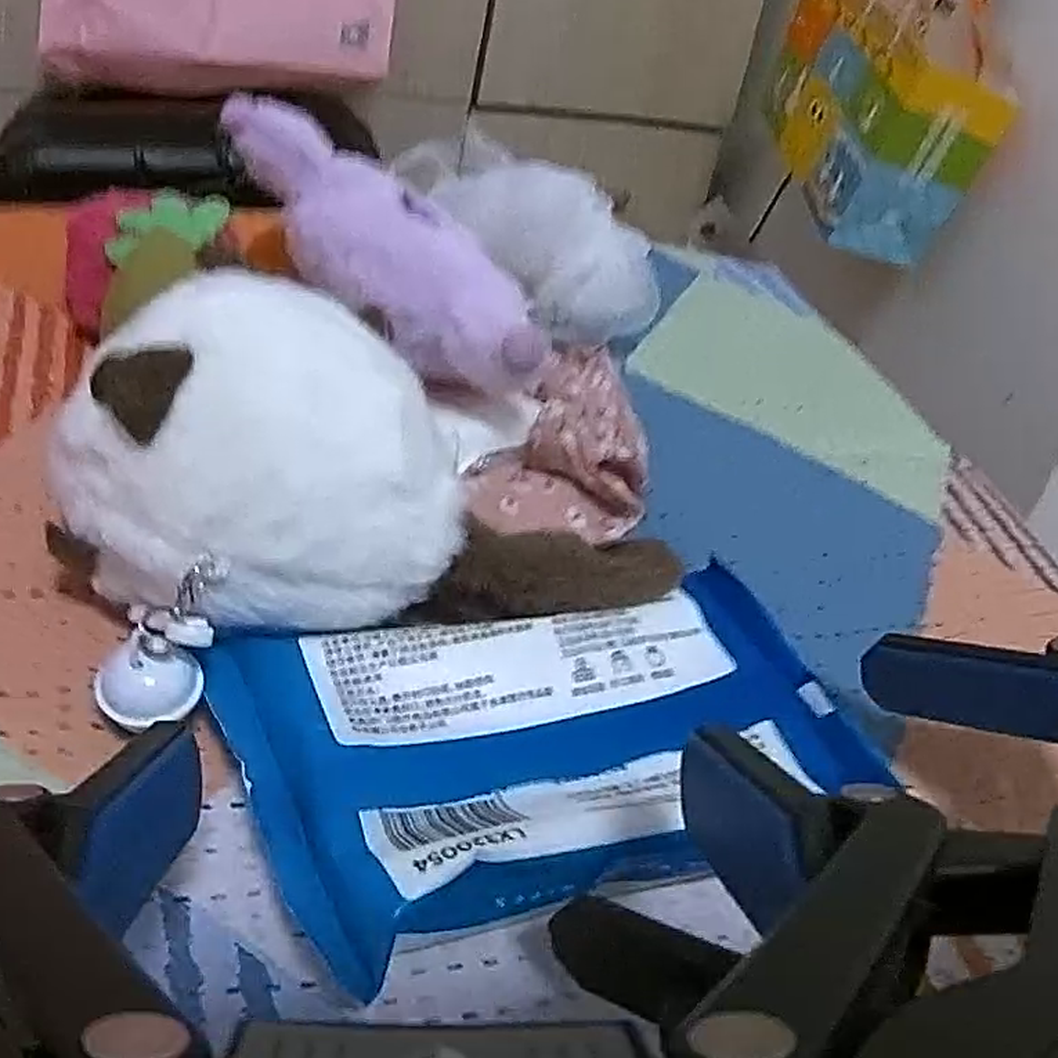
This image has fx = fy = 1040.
Say which is nearer to the lens: the white plush at (299, 461) or the purple plush at (368, 242).
1: the purple plush
2: the white plush
2

For my lab report, what is the width of the white plush at (299, 461)?
1: 5.1 cm
2: 8.2 cm
3: 3.2 cm
2

Distance, the blue wipes pack at (437, 779) to the purple plush at (368, 242)?
1: 6.8 cm
2: 47.4 cm
3: 24.8 cm
4: 13.0 cm
4

